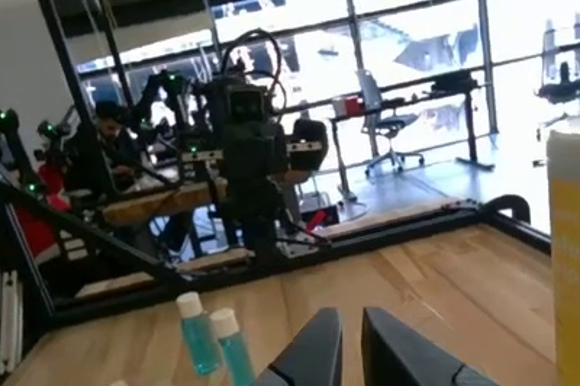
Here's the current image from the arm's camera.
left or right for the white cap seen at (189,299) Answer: Pretty sure it's left.
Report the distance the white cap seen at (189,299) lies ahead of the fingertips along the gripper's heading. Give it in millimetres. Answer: 359 millimetres along the approach axis.
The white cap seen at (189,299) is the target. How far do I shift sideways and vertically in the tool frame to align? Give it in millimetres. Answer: Move 145 millimetres to the left and 172 millimetres down.
